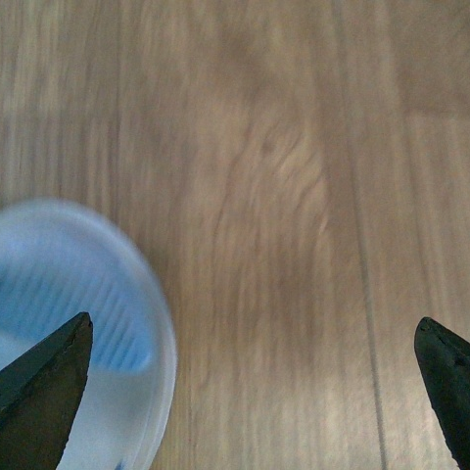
Prompt: Would you say the pale blue slide at (47, 261) is less than 6.1 centimetres from the gripper's fingertips? Answer yes or no.
Response: No

